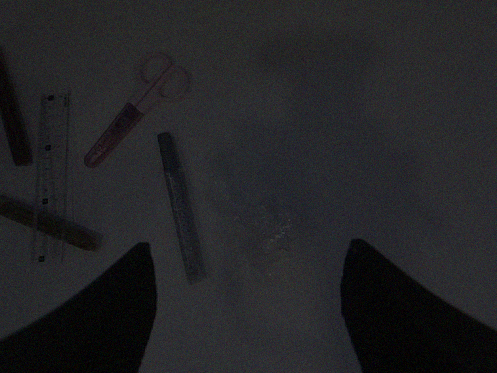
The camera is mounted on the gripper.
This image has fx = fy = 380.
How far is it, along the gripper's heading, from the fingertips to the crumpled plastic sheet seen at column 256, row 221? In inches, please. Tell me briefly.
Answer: About 7 inches along the axis.
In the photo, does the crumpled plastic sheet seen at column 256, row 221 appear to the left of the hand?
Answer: No.
